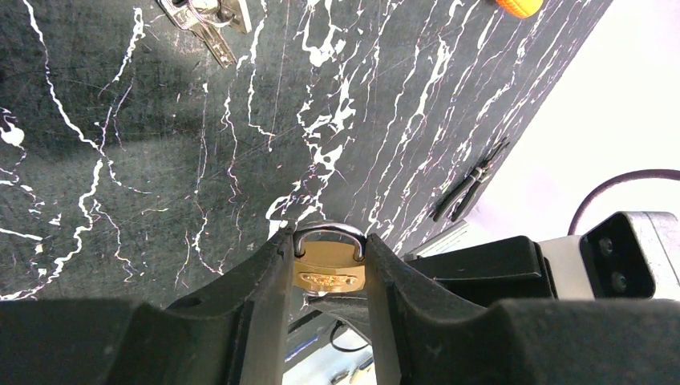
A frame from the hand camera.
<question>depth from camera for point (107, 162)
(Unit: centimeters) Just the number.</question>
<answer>14.3</answer>
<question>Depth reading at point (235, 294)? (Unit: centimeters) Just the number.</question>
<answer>8.0</answer>
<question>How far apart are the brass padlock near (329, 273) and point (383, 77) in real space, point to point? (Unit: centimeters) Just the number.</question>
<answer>14.6</answer>
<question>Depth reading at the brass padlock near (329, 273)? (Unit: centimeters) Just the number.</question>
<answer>15.0</answer>
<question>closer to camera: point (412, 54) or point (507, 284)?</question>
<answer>point (507, 284)</answer>
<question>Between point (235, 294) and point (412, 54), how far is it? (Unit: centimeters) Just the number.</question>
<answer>21.6</answer>
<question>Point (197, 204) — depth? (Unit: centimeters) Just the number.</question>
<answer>19.2</answer>
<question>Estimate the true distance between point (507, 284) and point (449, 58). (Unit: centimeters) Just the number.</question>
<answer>18.3</answer>
